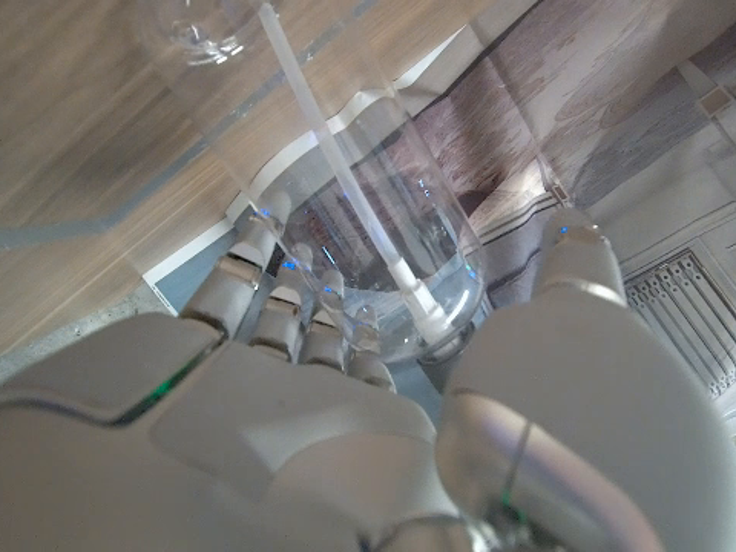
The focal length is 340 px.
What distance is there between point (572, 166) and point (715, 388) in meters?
0.322

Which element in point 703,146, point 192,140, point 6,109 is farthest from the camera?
point 703,146

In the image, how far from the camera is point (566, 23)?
1.418ft

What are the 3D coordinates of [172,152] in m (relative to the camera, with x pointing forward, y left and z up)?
(0.208, 0.116, 0.068)

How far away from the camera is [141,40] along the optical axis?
118 mm

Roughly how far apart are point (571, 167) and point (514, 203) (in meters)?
0.098

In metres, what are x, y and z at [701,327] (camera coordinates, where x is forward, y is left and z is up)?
(0.418, -0.423, -0.060)

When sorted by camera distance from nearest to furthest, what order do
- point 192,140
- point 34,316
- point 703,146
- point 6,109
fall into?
1. point 6,109
2. point 192,140
3. point 34,316
4. point 703,146

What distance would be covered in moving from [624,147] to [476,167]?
0.632 ft

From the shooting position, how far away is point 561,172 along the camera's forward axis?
1.553 ft

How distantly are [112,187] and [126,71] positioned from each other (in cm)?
9.1

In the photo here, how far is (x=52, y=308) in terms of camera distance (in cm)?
32.0

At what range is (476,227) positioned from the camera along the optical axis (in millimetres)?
467

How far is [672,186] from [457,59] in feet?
1.021

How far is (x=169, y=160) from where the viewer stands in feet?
0.702

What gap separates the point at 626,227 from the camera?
447mm

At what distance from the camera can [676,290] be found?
1.397 feet

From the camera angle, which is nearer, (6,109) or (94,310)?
(6,109)

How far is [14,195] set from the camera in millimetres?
147

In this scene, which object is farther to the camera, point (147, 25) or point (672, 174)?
point (672, 174)

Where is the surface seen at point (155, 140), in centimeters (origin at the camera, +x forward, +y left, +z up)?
(18.4, 11.2, 6.6)

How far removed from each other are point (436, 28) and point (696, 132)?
13.43 inches
